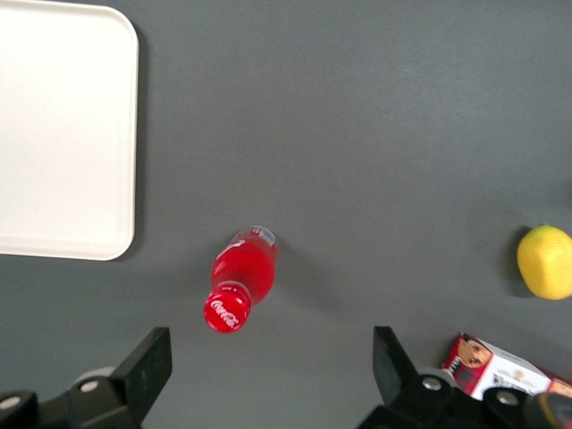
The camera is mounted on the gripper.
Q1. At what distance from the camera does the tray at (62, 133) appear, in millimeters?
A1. 372mm

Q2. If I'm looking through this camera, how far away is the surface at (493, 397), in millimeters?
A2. 88mm

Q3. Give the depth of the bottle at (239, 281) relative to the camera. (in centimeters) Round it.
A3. 24cm

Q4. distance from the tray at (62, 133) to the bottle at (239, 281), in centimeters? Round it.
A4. 28cm

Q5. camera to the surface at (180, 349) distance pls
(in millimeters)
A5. 406mm

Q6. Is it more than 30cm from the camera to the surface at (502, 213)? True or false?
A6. true

